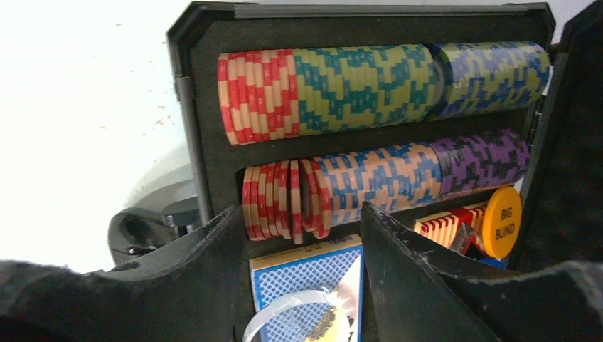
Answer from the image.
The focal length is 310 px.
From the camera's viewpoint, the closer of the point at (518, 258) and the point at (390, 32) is the point at (390, 32).
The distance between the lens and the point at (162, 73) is one hundred sixty-four millimetres.
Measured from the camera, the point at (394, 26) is one hundred forty-three millimetres away.
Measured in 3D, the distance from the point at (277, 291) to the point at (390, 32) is one hundred forty-four millimetres.
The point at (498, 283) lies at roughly forty-four millimetres from the camera.
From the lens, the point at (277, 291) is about one hundred sixty-seven millimetres away.
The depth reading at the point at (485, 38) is one hundred sixty-three millimetres.
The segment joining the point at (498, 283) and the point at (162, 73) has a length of one hundred seventy-four millimetres.
